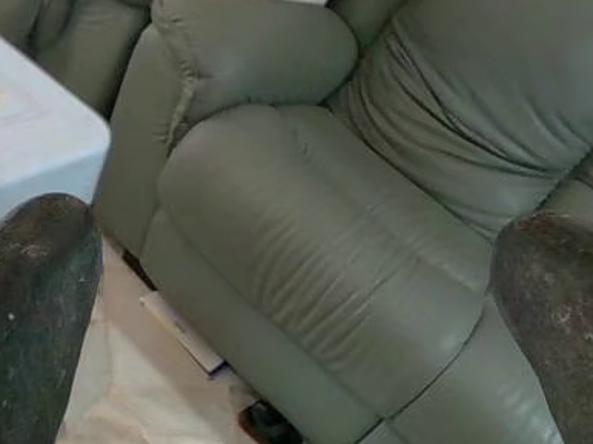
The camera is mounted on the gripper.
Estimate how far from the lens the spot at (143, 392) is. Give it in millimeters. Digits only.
1111
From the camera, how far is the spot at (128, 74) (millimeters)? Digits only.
1122
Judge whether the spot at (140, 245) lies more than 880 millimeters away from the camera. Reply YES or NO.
YES
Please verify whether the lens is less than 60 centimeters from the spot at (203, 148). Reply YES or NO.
NO
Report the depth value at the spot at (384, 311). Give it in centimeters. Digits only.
94.3
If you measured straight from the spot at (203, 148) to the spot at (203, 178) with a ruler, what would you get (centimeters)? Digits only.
5.1
